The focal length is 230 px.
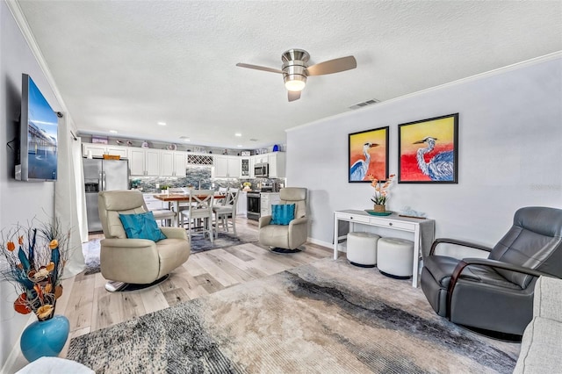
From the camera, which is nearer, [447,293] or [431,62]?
[447,293]

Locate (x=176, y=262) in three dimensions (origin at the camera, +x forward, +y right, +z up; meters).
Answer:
(2.71, -1.24, -0.90)

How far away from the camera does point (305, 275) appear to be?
9.69ft

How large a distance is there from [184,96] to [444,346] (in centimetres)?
386

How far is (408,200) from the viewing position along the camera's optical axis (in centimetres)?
324

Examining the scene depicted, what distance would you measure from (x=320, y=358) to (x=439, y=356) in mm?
845

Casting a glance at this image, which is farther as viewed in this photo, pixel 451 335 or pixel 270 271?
pixel 270 271

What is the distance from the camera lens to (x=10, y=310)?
1547 millimetres

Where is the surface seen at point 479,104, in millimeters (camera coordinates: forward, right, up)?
(2617, 2289, 955)

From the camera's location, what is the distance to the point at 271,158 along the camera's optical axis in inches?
277

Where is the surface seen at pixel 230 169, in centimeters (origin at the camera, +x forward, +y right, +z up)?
(822, -182, 65)

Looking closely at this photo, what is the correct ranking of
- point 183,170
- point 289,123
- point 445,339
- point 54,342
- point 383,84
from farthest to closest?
point 183,170 → point 289,123 → point 383,84 → point 445,339 → point 54,342

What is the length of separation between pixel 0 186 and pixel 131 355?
1.37 m

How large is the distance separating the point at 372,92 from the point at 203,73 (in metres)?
2.18

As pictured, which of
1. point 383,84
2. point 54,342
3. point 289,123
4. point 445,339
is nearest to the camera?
point 54,342

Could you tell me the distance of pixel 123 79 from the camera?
2678 mm

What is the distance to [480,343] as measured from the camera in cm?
174

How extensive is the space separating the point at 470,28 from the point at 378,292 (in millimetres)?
2558

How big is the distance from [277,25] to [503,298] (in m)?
2.72

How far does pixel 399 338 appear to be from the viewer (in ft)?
5.86

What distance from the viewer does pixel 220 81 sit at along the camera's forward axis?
2721 mm

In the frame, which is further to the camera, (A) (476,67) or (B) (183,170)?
(B) (183,170)

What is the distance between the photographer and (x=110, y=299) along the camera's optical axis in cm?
235
